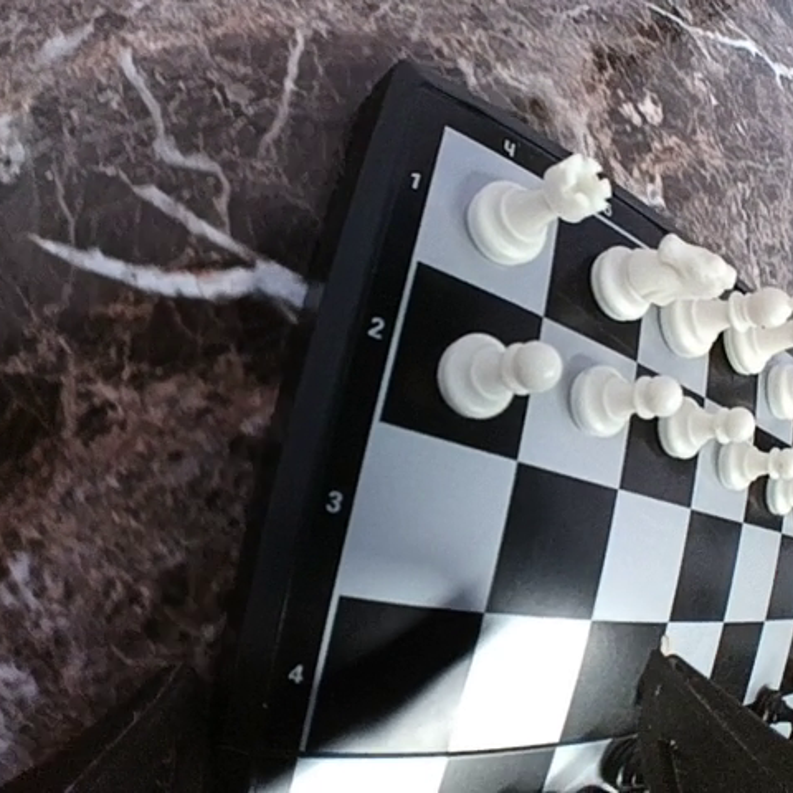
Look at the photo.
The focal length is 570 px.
**narrower than 30 mm, the pawn at pixel (484, 372)?
A: No
B: Yes**
B

**The pawn at pixel (484, 372), length end to end? (in mm)**
21 mm

**How far does the board lie from the point of view of this shot?
A: 74 mm
B: 108 mm**
B

